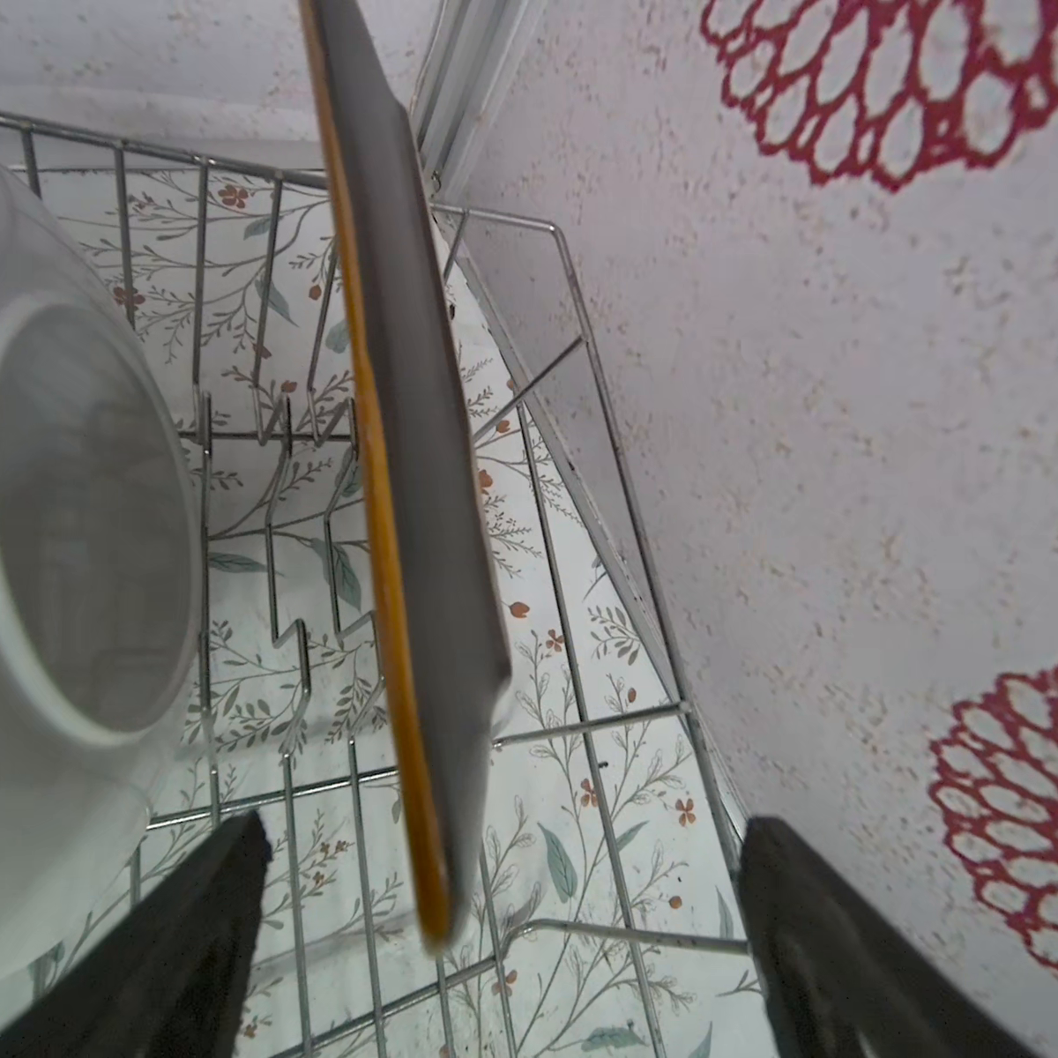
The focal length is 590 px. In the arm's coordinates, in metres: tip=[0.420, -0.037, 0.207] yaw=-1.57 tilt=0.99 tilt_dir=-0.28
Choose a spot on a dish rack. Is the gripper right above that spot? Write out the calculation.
Dish rack: at (592, 865)
Where the gripper would land: (327, 841)
Error right in the picture ≈ 0.132 m
Error up in the picture ≈ -0.011 m
Picture right, in the arm's axes = (cos(yaw), sin(yaw)) = (cos(-1.57), sin(-1.57)) = (0.001, -1.000)
Picture up, in the arm's axes = (-sin(yaw), cos(yaw)) = (1.000, 0.001)
Move = error right * picture right + error up * picture up = 0.132 * (0.001, -1.000) + (-0.011) * (1.000, 0.001) = (-0.011, -0.132) m
New position = tip + move = (0.420, -0.037) + (-0.011, -0.132) = (0.409, -0.169) m
Length of the move = sqrt((-0.011)^2 + (-0.132)^2) = 0.132 m
Lined up (within 0.02 m)? 0.132 >= 0.02, so no
